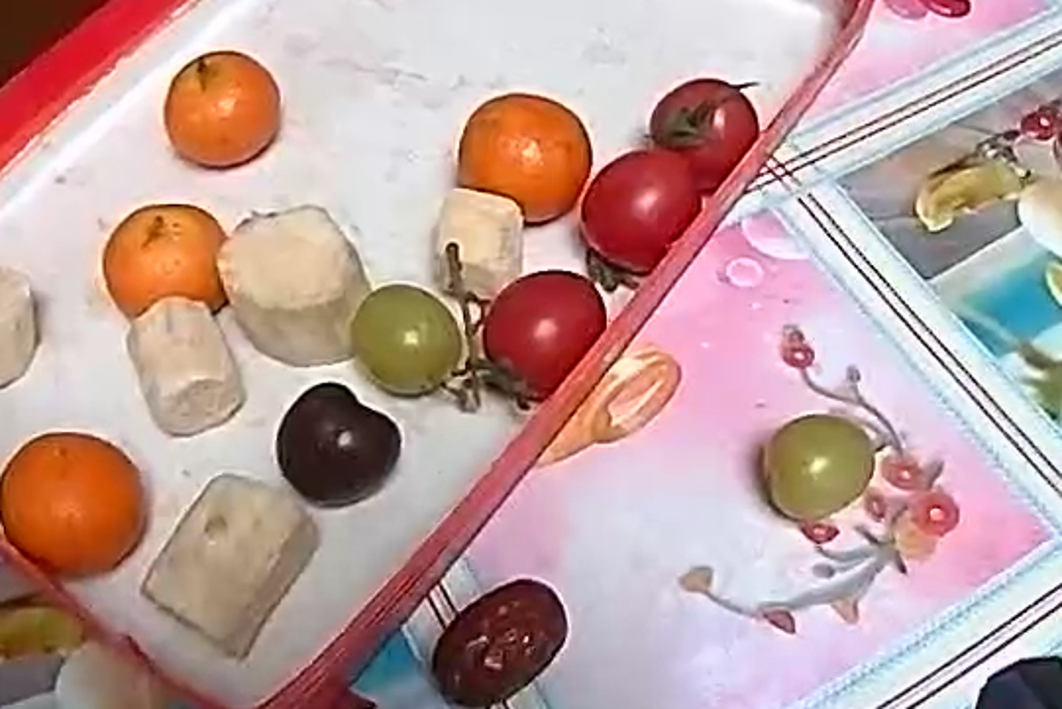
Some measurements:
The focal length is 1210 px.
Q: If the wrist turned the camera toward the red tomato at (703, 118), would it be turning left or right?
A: Right.
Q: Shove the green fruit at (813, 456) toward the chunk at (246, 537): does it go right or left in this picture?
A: Left.
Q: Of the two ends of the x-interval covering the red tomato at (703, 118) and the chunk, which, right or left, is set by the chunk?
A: Left.
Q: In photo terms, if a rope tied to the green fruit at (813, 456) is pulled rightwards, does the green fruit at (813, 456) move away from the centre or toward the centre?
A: Away from the centre.
